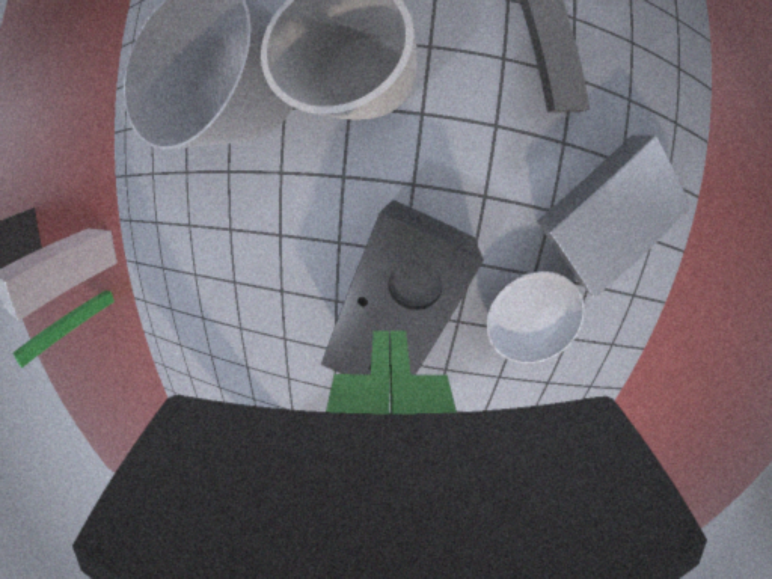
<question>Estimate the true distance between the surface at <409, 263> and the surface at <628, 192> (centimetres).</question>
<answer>15.4 centimetres</answer>
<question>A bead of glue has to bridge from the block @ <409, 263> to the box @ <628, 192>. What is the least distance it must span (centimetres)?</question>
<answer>4.7 centimetres</answer>
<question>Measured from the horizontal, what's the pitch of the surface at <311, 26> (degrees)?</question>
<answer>87°</answer>
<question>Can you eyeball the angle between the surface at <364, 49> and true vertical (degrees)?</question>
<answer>90°</answer>
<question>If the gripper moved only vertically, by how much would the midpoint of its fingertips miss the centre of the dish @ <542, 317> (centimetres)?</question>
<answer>10.6 centimetres</answer>
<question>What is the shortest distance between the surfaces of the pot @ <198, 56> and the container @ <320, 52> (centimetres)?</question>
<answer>0.7 centimetres</answer>
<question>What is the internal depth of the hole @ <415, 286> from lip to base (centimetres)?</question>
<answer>0.5 centimetres</answer>
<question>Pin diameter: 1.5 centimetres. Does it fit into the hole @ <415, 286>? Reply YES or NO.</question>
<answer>YES</answer>
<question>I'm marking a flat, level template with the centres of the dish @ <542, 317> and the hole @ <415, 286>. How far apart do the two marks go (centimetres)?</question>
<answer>10.0 centimetres</answer>
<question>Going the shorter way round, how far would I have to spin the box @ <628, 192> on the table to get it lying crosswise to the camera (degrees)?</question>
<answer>46°</answer>
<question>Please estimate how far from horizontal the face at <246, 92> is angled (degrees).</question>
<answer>90°</answer>
